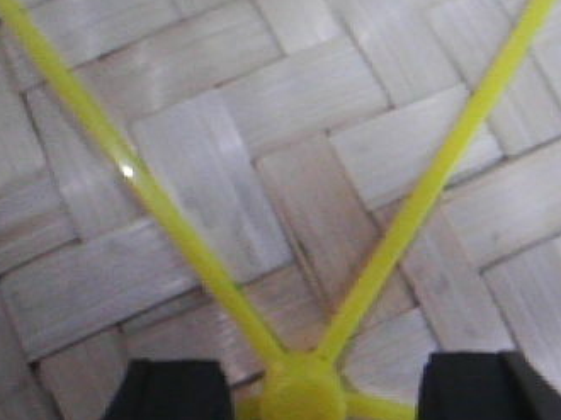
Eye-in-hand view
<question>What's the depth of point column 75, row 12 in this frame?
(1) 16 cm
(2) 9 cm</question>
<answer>1</answer>
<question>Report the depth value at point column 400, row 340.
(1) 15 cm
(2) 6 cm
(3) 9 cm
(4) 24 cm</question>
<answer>1</answer>
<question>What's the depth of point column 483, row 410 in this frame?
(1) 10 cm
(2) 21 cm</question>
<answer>1</answer>
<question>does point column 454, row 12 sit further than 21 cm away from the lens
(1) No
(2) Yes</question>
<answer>1</answer>
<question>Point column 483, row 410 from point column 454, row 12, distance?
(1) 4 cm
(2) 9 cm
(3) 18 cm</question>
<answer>2</answer>
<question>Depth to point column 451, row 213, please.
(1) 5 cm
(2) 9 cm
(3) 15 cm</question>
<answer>3</answer>
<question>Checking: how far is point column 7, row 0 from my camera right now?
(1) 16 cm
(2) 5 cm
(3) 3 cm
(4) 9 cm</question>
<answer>1</answer>
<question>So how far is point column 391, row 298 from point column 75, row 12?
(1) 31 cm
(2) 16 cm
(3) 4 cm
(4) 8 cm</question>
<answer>4</answer>
